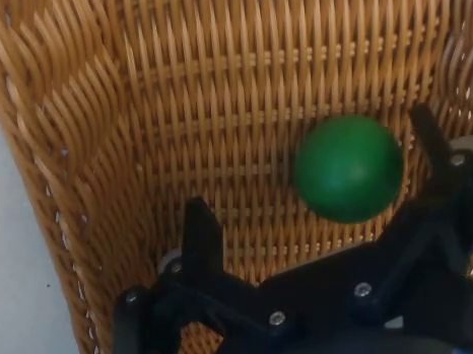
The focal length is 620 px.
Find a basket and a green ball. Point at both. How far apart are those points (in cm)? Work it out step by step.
Basket: pixel (137, 105), depth ≈ 24.4 cm
Green ball: pixel (349, 159), depth ≈ 23.4 cm
Difference in the image plane ≈ 8.5 cm
Depth difference = 24.4 − 23.4 = 1.0 cm
Total distance = √(difference in the image plane² + depth difference²) = √(8.5² + 1.0²) = 8.6 cm
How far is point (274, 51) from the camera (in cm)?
23.5
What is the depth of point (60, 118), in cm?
20.6
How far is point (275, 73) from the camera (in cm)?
24.2
